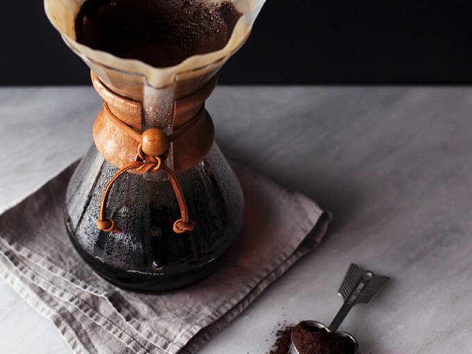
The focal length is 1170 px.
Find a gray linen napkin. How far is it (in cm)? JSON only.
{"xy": [145, 316], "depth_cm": 85.4}
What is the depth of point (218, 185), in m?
0.839
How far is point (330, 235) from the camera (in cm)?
91.8
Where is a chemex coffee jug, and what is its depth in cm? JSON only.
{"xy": [150, 104], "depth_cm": 74.5}
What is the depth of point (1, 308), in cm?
87.3
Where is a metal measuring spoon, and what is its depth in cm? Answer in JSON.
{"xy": [351, 296], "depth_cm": 86.5}
